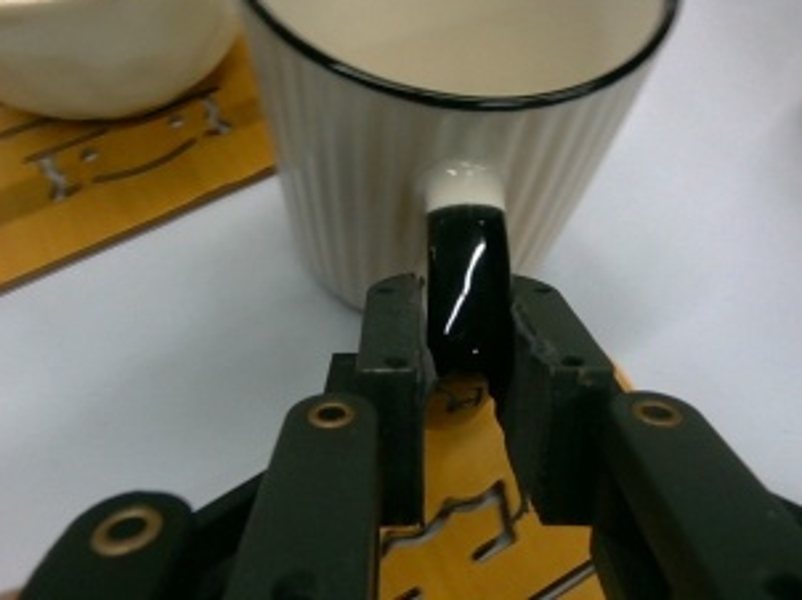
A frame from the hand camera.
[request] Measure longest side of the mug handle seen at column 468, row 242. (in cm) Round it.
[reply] Roughly 3 centimetres at its longest.
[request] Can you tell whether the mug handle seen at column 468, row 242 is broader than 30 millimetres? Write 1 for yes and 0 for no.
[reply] 0
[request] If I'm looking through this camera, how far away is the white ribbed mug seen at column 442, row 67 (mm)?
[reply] Roughly 156 millimetres.
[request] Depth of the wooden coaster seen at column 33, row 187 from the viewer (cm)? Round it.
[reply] Maybe 19 centimetres.
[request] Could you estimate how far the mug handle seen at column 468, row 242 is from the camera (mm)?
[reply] Maybe 90 millimetres.
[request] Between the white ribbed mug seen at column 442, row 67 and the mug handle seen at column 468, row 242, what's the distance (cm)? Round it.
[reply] About 8 centimetres.
